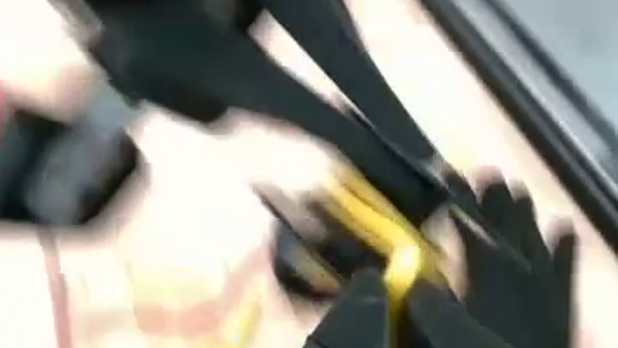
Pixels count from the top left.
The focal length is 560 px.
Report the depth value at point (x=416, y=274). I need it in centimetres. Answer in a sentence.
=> The depth of point (x=416, y=274) is 10.1 centimeters.
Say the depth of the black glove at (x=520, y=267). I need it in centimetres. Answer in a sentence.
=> The black glove at (x=520, y=267) is at a depth of 34.8 centimeters.
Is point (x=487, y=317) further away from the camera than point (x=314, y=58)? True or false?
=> true
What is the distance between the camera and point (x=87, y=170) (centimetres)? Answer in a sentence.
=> The photo places point (x=87, y=170) at a depth of 17.3 centimeters.
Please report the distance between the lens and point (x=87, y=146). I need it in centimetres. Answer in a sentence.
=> The camera sees point (x=87, y=146) at a depth of 17.1 centimeters.
